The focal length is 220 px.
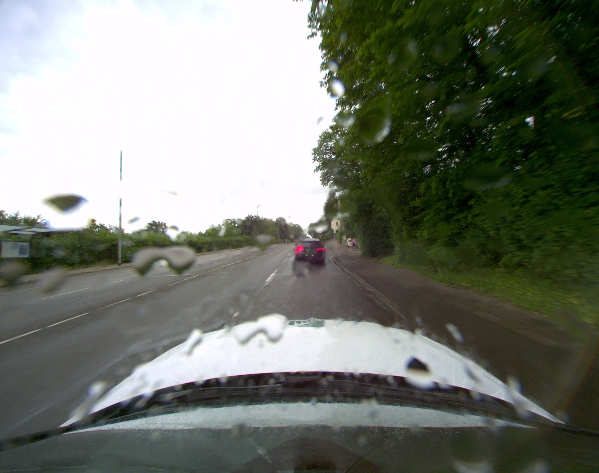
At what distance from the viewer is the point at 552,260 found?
11.4 ft

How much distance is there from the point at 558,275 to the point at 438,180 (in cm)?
294

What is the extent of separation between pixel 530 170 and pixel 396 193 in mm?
5755

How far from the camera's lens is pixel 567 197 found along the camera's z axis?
3.50 metres

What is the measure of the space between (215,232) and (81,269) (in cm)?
2581

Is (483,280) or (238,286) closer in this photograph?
(483,280)

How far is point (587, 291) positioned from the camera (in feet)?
10.9

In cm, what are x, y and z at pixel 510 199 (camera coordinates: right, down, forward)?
(383, -65, 414)

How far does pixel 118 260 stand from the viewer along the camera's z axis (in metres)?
20.3

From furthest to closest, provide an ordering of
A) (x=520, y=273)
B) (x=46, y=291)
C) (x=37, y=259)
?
(x=37, y=259) > (x=46, y=291) > (x=520, y=273)

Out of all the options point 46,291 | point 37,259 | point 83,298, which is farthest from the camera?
point 37,259

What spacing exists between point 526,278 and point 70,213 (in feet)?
300

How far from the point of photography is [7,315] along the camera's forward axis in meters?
5.14

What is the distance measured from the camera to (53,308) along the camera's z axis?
5.51m

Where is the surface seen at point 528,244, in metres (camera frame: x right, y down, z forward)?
(3.93, 0.17, 3.93)

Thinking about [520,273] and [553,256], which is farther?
[520,273]

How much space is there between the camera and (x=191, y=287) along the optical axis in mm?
7287

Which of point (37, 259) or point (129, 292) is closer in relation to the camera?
point (129, 292)

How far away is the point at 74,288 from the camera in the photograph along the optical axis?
8.59 metres

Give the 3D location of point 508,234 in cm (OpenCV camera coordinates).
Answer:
(397, -1, 435)

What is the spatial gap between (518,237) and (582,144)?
1.59 metres

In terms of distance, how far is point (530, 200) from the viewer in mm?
3751

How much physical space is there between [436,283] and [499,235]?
2.28 meters
